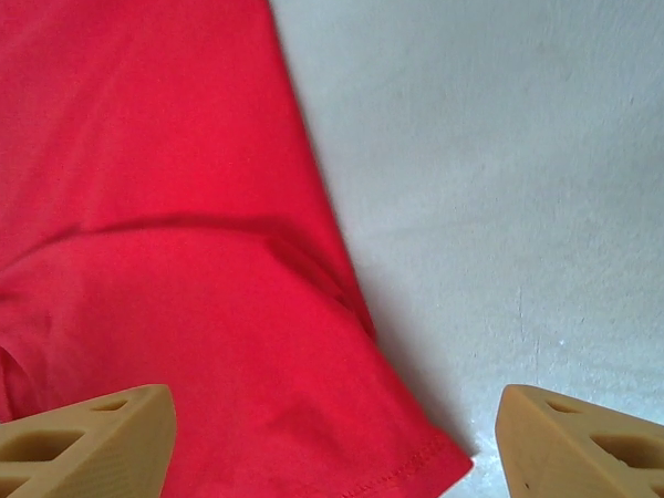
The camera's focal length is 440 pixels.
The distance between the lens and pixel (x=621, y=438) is 7.1 centimetres.
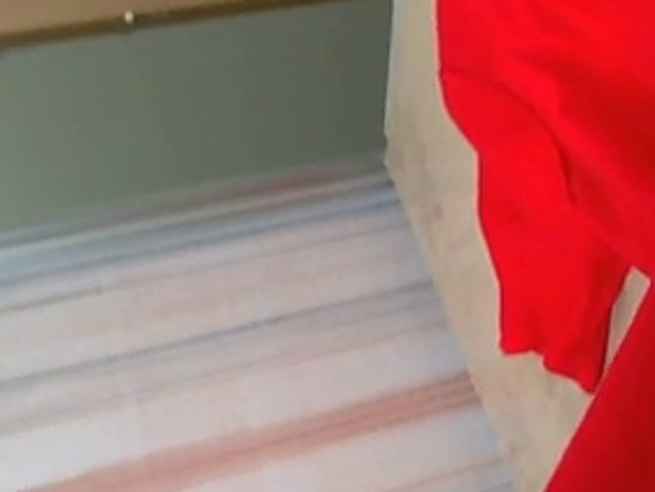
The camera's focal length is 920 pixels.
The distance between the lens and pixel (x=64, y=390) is 84.2 centimetres.
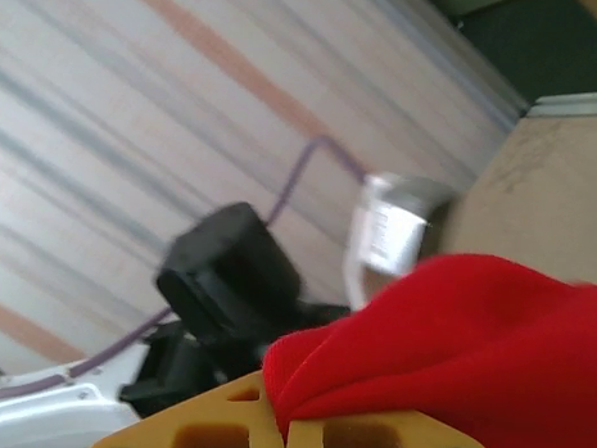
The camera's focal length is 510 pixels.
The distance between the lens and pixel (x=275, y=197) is 82.6 centimetres.
